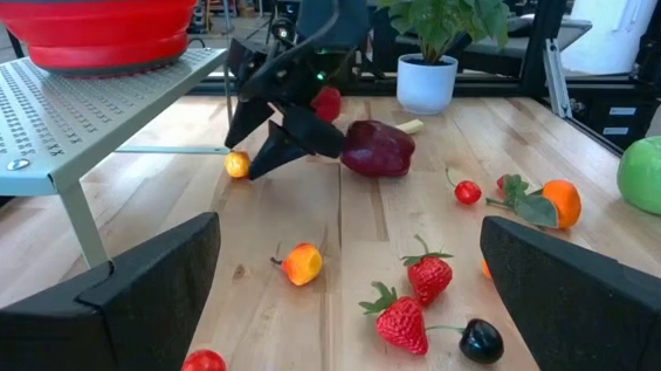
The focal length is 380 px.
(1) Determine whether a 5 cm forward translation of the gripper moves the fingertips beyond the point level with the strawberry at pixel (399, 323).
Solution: nope
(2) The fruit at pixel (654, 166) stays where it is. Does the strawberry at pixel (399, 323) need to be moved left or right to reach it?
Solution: right
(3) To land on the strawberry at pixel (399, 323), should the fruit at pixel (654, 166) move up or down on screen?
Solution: down
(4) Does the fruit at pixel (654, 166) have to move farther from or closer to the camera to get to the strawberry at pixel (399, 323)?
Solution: closer
